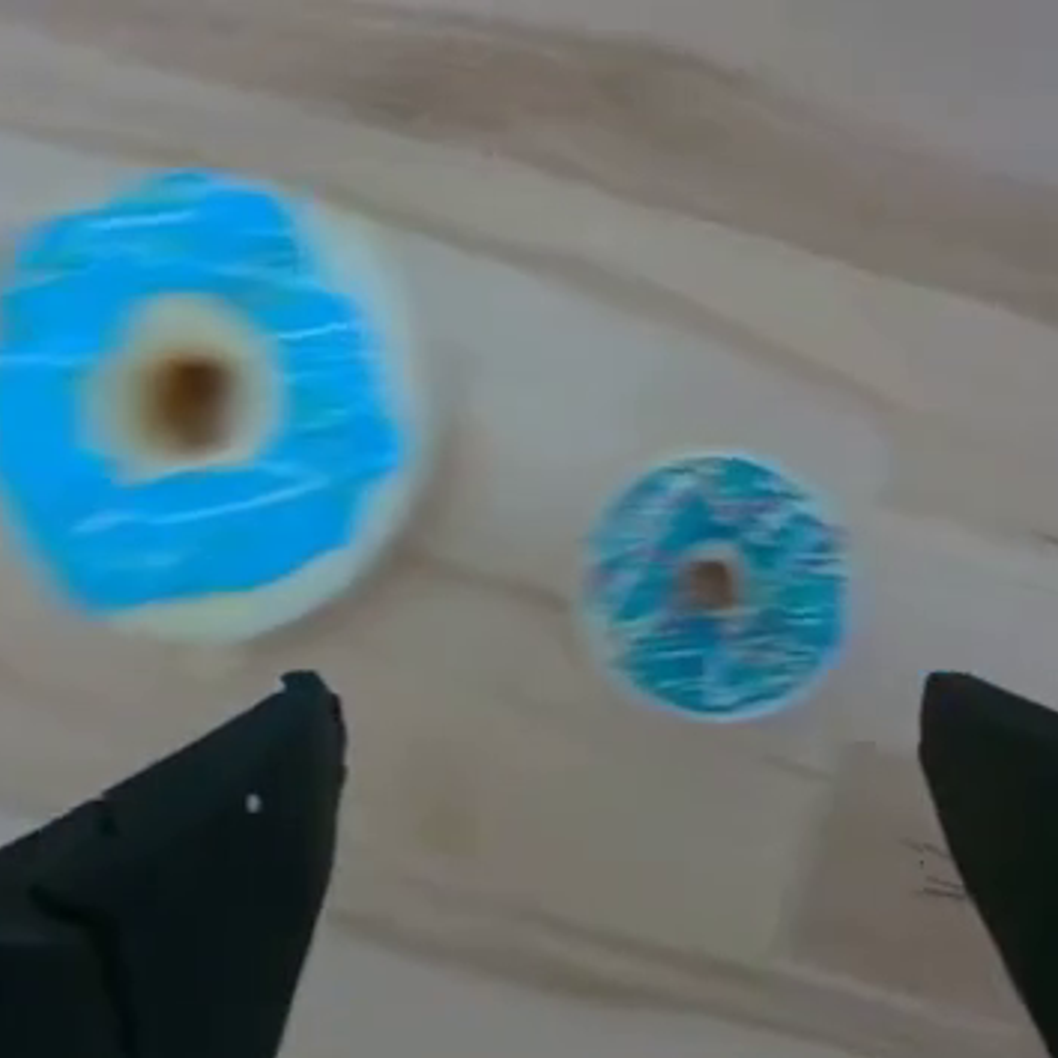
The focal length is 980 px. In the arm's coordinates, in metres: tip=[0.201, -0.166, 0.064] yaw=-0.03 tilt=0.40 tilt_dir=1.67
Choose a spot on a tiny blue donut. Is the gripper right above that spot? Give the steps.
Tiny blue donut: at (712, 584)
Where the gripper would land: (620, 668)
Error right in the picture ≈ 0.017 m
Error up in the picture ≈ 0.015 m
Picture right, in the arm's axes = (cos(yaw), sin(yaw)) = (cos(-0.03), sin(-0.03)) = (1.000, -0.030)
Picture up, in the arm's axes = (-sin(yaw), cos(yaw)) = (0.030, 1.000)
Move = error right × picture right + error up × picture up = 0.017 × (1.000, -0.030) + 0.015 × (0.030, 1.000) = (0.017, 0.014) m
New position = tip + move = (0.201, -0.166) + (0.017, 0.014) = (0.218, -0.152) m
Distance to move = √(0.017² + 0.014²) = 0.022 m
Lined up (within 0.02 m)? 0.022 ≥ 0.02, so no
